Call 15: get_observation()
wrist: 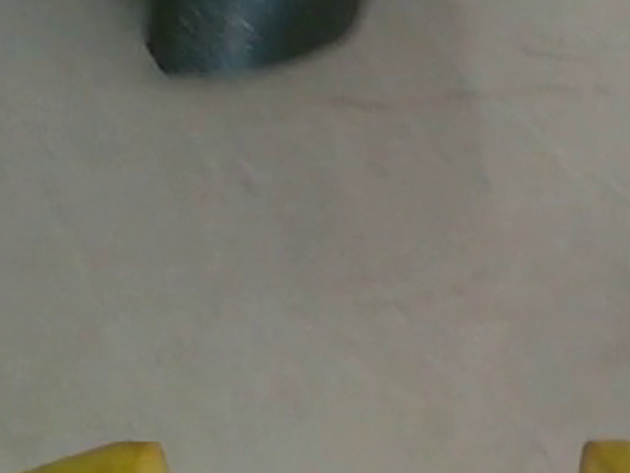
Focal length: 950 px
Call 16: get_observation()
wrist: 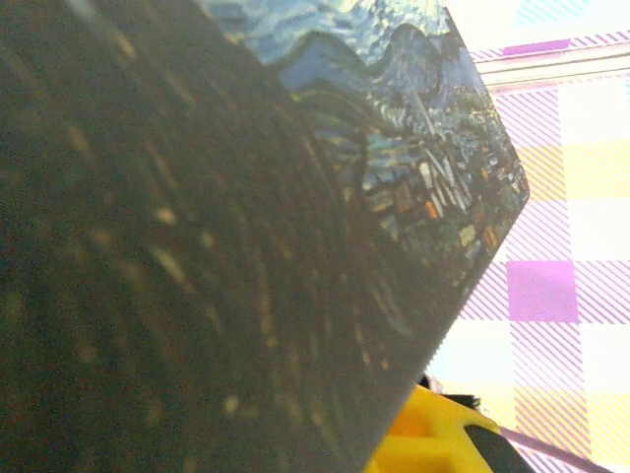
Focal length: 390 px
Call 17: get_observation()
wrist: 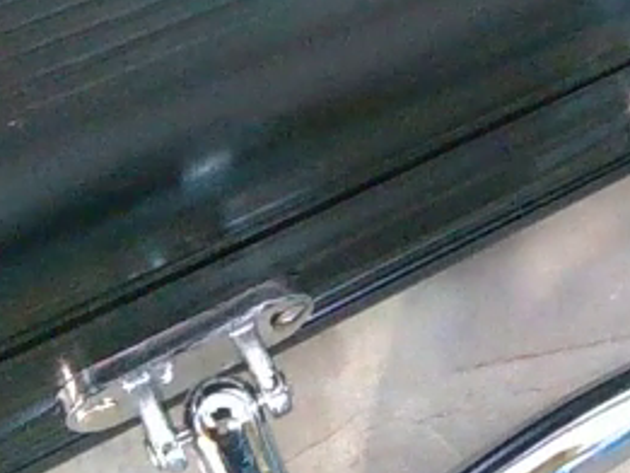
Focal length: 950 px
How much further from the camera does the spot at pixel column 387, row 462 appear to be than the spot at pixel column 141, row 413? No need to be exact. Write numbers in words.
Two centimetres.
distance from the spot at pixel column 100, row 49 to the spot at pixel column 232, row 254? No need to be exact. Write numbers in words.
Three centimetres.
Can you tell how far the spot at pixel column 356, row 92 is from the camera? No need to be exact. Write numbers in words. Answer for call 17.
Eleven centimetres.
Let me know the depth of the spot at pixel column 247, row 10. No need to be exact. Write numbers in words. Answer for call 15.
Twelve centimetres.
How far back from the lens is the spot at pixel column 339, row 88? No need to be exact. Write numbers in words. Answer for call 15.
Fifteen centimetres.
